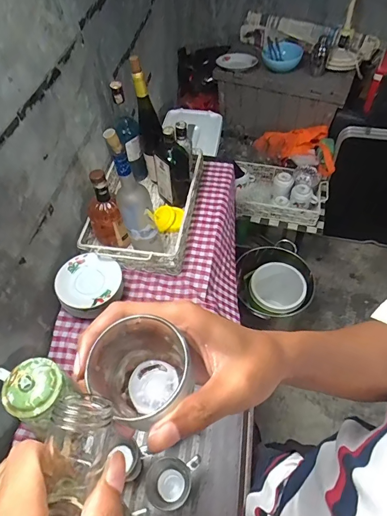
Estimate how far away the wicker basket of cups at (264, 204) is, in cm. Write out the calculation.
Edge pixels: (236, 189), (324, 207)
Real size ≈ 38.8 cm
Size in pixels = sqrt((324 - 236)^2 + (207 - 189)^2) = 90 px
Focal length ≈ 360 px
Depth = focal length * real size / size in pixels = 360 * 38.8 / 90 = 155.2 cm
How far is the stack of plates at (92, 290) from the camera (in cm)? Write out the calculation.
Edge pixels: (53, 285), (123, 285)
Real size ≈ 16.5 cm
Size in pixels = 123 - 53 = 70 px
Depth = focal length * real size / size in pixels = 360 * 16.5 / 70 = 84.9 cm
